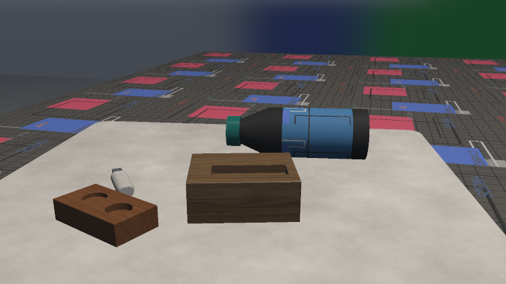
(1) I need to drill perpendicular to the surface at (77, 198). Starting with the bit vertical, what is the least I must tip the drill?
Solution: approximately 0 degrees
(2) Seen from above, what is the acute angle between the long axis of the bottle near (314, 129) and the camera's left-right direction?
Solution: approximately 5 degrees
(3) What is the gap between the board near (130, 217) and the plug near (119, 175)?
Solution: approximately 1.4 centimetres
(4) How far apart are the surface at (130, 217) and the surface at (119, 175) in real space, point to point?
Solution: approximately 9.6 centimetres
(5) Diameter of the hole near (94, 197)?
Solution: approximately 1.8 centimetres
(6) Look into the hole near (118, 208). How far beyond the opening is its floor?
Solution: approximately 0.5 centimetres
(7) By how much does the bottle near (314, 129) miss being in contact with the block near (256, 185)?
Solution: approximately 6.0 centimetres
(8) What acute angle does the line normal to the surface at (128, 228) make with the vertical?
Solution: approximately 90 degrees
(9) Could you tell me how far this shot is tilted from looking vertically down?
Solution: approximately 73 degrees
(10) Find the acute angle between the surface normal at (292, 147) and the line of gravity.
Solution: approximately 71 degrees
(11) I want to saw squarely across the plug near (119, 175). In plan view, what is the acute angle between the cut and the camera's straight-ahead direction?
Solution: approximately 66 degrees
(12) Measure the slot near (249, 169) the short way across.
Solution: approximately 2.1 centimetres
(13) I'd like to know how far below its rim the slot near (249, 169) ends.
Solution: approximately 0.7 centimetres
